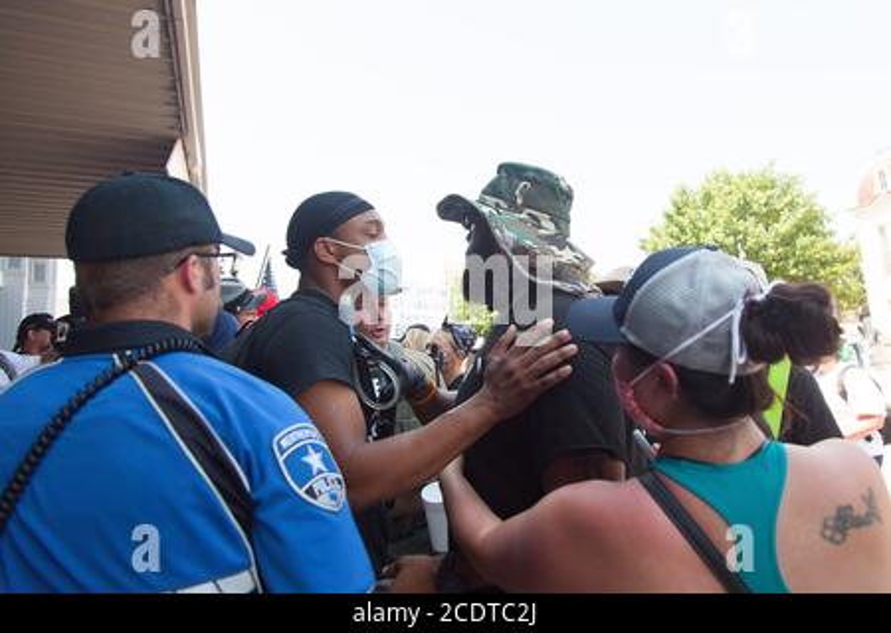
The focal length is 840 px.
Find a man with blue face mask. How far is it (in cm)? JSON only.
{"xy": [337, 355], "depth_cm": 135.5}
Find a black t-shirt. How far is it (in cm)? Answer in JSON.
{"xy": [307, 362], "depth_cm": 132.2}
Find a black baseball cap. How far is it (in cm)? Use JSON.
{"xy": [143, 220], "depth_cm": 110.7}
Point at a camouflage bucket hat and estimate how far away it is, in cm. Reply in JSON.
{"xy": [529, 224], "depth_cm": 141.7}
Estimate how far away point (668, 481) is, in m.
1.05
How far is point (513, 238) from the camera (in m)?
1.35
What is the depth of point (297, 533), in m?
1.01
